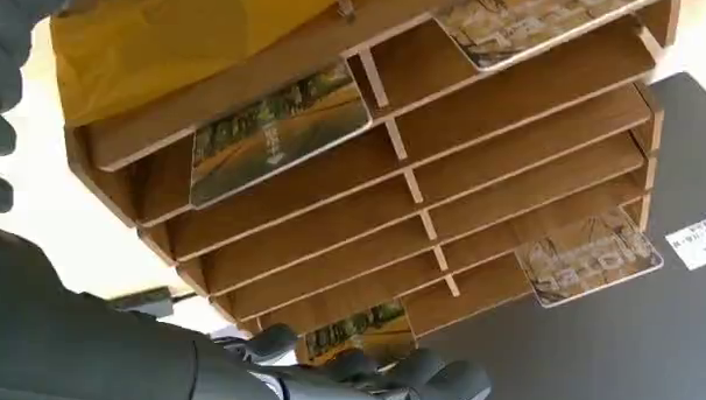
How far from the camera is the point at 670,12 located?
6.47 inches

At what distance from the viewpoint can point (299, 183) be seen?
0.193m

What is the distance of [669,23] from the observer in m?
0.167

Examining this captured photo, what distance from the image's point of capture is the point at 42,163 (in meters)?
0.276

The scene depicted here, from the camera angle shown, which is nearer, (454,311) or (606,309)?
(454,311)

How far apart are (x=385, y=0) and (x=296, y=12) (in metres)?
0.028

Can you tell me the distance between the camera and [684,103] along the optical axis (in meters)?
0.371

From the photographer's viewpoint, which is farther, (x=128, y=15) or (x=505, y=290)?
(x=505, y=290)

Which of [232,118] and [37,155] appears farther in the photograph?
[37,155]

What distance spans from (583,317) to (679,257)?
7.3 cm

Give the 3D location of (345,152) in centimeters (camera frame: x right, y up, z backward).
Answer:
(-0.3, 1.8, -19.3)

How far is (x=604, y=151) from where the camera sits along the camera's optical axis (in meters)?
0.214

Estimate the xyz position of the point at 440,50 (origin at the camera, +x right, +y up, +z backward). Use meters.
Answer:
(0.029, 0.049, -0.170)

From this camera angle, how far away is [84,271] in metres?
0.389

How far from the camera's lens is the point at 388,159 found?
18.7 cm

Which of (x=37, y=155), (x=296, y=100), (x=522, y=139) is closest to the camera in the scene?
(x=296, y=100)

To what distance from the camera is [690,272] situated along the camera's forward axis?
12.65 inches

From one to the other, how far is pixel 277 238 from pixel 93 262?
23.9 centimetres

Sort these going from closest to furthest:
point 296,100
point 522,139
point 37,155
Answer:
point 296,100
point 522,139
point 37,155

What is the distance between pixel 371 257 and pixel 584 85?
10.8 centimetres

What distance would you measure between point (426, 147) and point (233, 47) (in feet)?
0.243

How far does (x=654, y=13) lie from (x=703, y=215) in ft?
0.723

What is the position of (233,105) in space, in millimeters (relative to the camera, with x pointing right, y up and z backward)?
(-36, 28, -155)
